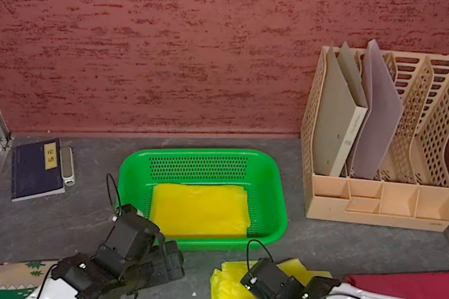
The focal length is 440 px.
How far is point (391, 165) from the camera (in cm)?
116.9
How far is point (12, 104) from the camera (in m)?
1.183
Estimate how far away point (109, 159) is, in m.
1.181
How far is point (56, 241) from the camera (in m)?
1.020
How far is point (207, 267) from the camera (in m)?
0.968
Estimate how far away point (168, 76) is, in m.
1.111
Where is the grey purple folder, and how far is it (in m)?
(386, 101), 0.951 m
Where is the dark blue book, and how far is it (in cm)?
(35, 171), 113.5 cm
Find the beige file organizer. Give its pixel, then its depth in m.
(378, 136), 1.022 m
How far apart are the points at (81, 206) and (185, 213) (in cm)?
25.8
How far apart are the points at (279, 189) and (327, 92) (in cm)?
26.2
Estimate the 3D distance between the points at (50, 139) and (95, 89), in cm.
20.3
